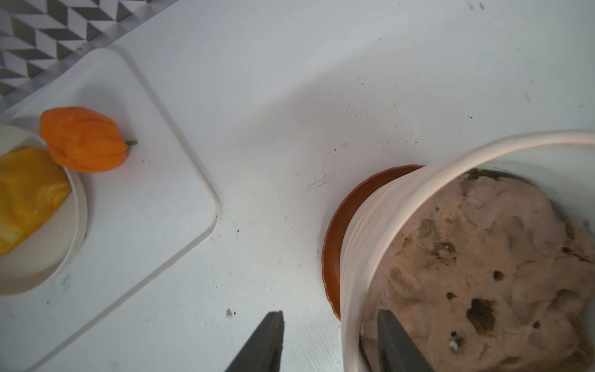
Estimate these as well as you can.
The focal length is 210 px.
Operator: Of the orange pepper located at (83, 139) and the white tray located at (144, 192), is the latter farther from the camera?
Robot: yes
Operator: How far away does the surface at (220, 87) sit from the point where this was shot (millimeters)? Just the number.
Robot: 270
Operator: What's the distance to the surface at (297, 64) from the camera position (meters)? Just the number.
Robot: 0.260
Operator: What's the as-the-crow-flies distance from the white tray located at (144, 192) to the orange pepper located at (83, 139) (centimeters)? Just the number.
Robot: 7.8
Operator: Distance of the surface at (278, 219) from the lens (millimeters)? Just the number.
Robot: 252
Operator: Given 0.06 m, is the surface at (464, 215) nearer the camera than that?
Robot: no
